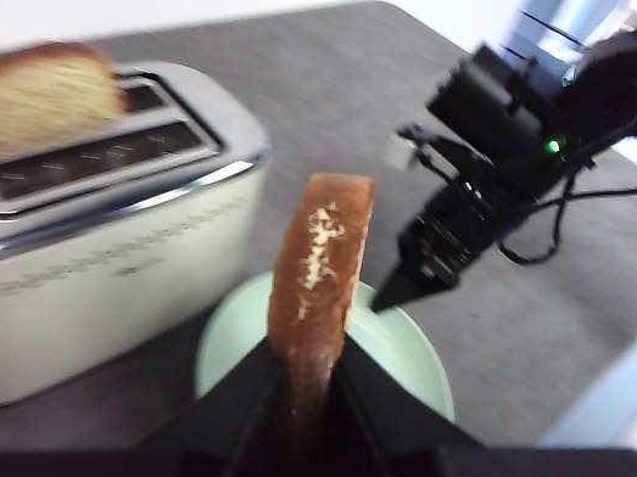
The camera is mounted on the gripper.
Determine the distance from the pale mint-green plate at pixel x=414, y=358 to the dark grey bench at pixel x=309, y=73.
Close to 54.7 centimetres.
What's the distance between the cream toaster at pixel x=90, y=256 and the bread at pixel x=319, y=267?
Estimated: 27.7 centimetres.
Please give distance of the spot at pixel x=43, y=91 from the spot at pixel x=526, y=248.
Close to 56.5 centimetres.
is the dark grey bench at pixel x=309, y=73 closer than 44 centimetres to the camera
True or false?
False
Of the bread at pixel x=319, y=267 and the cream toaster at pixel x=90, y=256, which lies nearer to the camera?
The bread, by the look of it.
